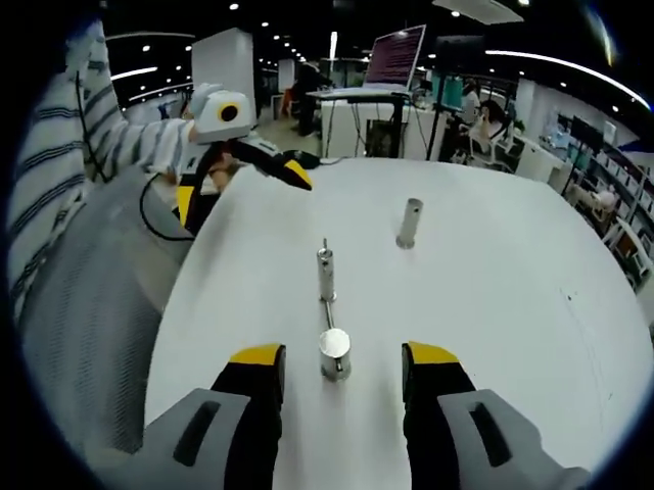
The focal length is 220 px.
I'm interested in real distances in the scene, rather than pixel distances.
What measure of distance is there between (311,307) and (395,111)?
77.7 centimetres

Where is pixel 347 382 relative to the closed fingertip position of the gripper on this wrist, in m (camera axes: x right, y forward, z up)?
(0.005, 0.032, -0.049)

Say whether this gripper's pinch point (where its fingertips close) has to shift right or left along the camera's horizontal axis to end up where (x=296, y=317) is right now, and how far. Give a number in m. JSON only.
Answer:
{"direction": "left", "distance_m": 0.044}

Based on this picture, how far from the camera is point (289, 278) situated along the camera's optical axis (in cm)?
24.0

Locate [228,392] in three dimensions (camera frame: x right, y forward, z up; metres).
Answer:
(-0.041, 0.060, -0.053)

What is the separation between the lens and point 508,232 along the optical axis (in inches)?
12.09

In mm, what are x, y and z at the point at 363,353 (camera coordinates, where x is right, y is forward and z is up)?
(23, 176, -92)

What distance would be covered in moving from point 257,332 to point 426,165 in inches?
20.91

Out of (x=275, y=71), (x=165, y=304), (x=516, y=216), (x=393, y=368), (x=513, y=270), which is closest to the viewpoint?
(x=393, y=368)

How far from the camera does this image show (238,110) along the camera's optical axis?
0.676 ft

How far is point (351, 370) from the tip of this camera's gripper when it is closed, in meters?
0.054

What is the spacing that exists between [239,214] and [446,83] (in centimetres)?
187.2

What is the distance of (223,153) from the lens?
26.2 centimetres

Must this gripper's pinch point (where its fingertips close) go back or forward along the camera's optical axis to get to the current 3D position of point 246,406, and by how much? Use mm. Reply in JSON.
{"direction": "back", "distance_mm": 72}

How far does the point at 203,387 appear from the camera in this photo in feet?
0.461

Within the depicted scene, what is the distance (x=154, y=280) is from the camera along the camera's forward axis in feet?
0.716

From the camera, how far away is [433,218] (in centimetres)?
32.7

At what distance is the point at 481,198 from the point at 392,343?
39.2 centimetres

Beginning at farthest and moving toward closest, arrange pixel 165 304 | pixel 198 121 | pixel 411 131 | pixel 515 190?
pixel 411 131
pixel 515 190
pixel 165 304
pixel 198 121

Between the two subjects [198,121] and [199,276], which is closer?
[198,121]

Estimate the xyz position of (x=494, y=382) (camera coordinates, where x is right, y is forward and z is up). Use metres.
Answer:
(0.151, 0.138, -0.128)

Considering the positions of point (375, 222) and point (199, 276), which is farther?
point (375, 222)

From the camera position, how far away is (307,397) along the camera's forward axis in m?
0.146

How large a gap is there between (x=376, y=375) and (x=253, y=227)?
10.22 inches

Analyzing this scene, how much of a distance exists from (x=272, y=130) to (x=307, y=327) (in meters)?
4.506

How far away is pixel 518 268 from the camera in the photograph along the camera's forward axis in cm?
24.3
